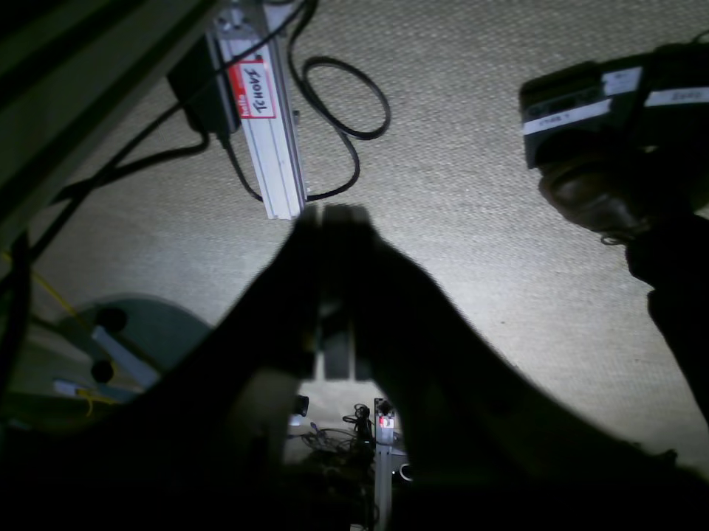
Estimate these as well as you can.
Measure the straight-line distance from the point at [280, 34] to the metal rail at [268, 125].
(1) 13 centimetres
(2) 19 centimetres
1
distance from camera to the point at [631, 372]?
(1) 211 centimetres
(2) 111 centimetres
2
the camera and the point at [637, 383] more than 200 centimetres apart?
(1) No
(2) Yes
1
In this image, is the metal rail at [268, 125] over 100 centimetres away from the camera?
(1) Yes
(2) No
2
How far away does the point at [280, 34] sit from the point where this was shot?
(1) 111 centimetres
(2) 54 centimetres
2
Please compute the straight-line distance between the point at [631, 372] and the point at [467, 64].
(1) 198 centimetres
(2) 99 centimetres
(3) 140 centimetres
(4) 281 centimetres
2
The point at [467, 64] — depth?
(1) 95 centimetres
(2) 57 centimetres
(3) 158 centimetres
2
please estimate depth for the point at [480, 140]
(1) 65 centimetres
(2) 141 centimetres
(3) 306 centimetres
1
